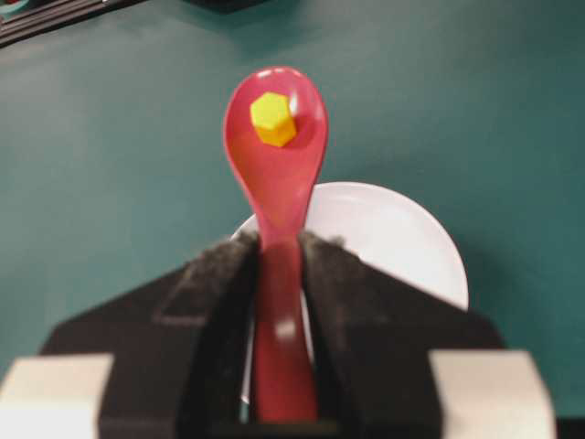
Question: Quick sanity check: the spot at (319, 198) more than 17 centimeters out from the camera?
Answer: yes

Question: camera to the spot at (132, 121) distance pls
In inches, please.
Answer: 21.3 inches, roughly.

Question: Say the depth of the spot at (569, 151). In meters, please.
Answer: Roughly 0.426 meters.

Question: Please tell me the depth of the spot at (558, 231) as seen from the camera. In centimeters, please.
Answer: The spot at (558, 231) sits about 39.9 centimeters away.

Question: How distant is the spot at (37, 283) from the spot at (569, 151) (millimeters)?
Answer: Just about 417 millimeters.

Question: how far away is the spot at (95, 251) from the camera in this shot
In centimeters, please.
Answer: I'd estimate 47.8 centimeters.

